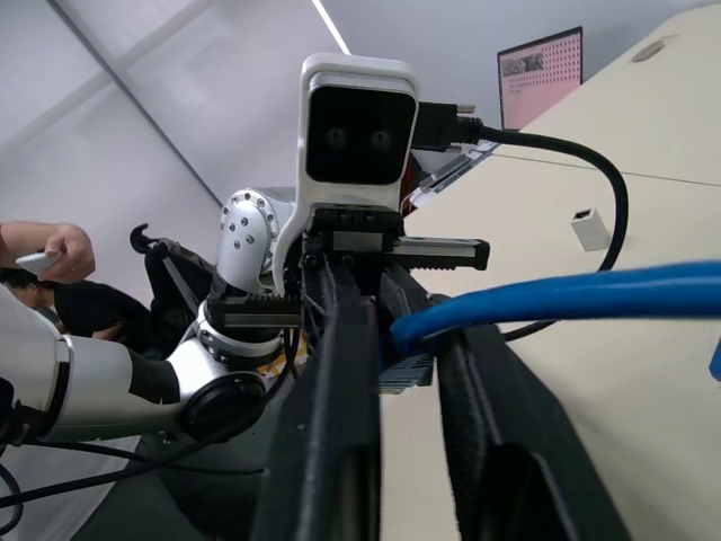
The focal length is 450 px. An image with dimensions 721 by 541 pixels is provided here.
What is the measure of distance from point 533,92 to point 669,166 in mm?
616

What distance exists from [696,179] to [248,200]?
1.212ft

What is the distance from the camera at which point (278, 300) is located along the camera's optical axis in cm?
16.8

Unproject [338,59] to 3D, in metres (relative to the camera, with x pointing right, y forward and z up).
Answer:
(-0.007, 0.158, 0.076)

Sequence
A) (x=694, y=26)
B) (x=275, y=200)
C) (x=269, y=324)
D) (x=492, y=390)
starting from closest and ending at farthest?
(x=492, y=390) < (x=269, y=324) < (x=275, y=200) < (x=694, y=26)

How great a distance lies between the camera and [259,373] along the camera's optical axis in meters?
0.355

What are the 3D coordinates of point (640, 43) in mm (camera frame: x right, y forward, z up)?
(449, 695, 363)

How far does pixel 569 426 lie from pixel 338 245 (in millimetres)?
113

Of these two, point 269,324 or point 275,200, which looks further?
point 275,200

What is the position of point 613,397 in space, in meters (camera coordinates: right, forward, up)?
(0.156, 0.268, -0.076)

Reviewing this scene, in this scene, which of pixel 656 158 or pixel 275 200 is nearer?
pixel 275 200

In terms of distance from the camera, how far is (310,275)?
0.155m

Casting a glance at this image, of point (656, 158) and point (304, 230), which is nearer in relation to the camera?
point (304, 230)

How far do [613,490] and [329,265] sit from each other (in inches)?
7.96

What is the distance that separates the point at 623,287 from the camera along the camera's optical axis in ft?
0.181

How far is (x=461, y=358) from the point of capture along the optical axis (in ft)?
0.231

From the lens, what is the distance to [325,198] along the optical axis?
0.611 feet

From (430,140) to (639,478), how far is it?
204 mm

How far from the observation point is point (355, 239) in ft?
0.538

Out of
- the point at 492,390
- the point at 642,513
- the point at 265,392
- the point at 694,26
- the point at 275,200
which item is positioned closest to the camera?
the point at 492,390

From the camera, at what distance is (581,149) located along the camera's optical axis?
0.626ft

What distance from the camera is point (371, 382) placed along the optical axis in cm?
6.6

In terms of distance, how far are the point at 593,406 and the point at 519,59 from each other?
92.4cm
